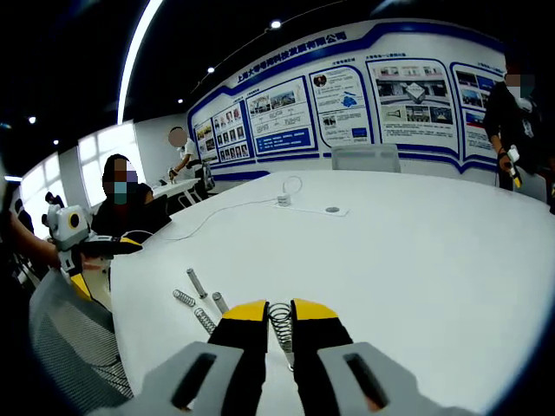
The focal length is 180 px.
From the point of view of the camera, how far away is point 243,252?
1.263ft

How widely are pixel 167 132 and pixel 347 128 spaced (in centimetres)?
436.4

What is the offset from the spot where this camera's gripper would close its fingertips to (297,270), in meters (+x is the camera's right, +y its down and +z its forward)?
(0.025, 0.034, 0.175)

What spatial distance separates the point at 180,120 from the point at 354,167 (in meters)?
4.926

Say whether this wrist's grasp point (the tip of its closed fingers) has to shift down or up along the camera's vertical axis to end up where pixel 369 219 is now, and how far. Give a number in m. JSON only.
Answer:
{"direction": "up", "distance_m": 0.049}

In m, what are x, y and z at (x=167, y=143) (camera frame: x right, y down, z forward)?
(-2.948, -1.861, 3.851)

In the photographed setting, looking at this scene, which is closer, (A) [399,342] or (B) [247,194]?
(A) [399,342]

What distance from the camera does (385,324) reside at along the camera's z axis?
165mm

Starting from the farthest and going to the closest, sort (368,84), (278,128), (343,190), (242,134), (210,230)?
1. (242,134)
2. (278,128)
3. (368,84)
4. (343,190)
5. (210,230)

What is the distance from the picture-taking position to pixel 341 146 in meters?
1.041

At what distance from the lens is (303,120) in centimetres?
220.0

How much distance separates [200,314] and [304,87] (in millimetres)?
2558

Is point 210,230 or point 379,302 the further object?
point 210,230

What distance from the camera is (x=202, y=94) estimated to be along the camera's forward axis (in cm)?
328.3

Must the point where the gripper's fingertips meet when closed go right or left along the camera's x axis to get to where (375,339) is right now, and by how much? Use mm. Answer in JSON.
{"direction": "right", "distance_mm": 104}

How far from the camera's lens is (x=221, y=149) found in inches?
140.11

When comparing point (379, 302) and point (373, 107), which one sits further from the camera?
point (373, 107)

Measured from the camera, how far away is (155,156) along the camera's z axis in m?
3.661

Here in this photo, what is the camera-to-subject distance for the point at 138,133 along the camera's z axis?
3163mm

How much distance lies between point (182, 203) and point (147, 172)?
2494mm

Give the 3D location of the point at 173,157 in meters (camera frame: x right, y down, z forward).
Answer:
(-2.826, -1.506, 4.032)

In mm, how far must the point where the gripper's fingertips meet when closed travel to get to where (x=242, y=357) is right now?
79

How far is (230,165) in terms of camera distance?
3.612 m

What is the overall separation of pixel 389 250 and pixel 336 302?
15.5 cm

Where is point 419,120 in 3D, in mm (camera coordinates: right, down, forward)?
(1461, -989, 1319)

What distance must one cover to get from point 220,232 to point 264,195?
32.6cm

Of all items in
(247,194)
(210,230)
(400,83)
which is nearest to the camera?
(210,230)
